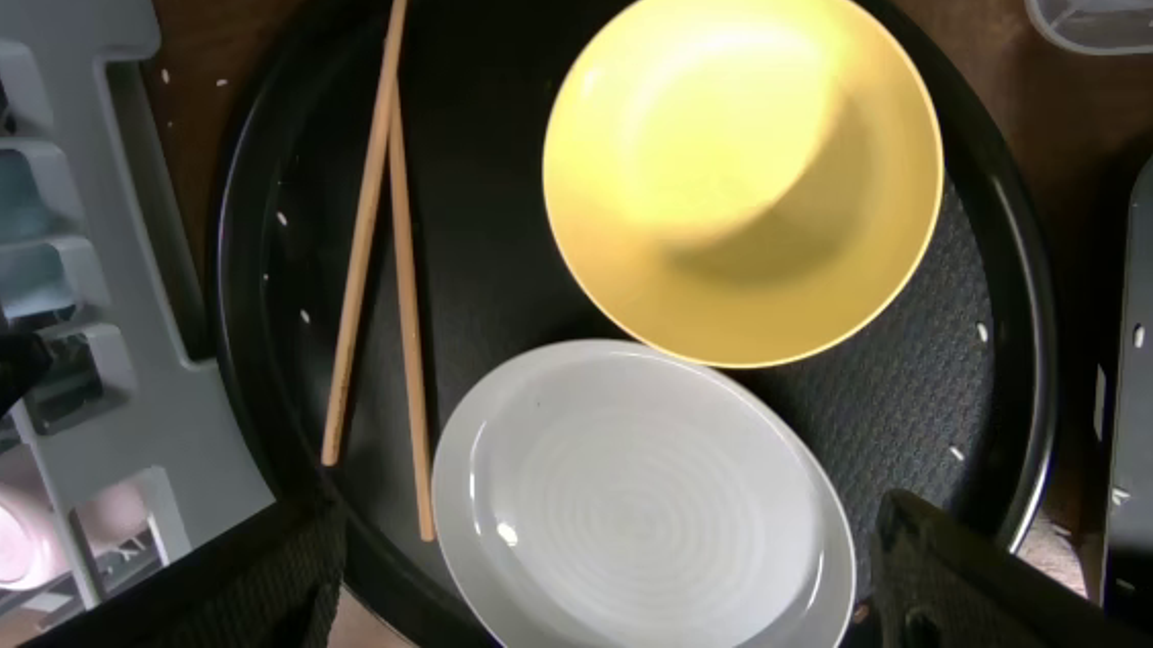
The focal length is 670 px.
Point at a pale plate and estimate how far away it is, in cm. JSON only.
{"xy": [642, 526], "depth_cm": 29.4}
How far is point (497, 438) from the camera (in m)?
0.301
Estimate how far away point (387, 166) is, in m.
0.288
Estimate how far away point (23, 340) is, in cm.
26.0
